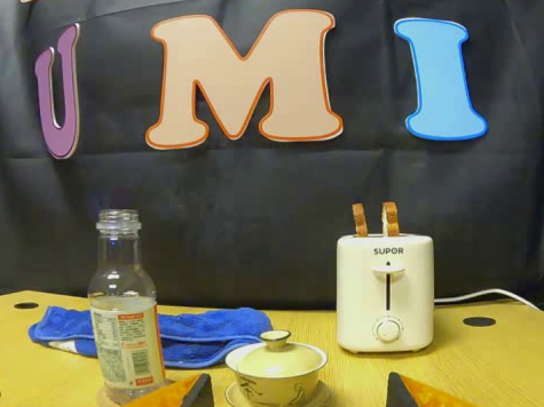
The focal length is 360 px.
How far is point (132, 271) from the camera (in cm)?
30.7
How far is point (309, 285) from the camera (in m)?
0.73
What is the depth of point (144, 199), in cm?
71.1
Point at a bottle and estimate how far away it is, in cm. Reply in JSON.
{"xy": [120, 286], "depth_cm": 29.2}
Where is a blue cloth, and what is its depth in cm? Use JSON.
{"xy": [197, 335], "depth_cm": 45.4}
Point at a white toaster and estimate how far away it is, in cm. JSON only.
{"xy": [385, 263], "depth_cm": 45.0}
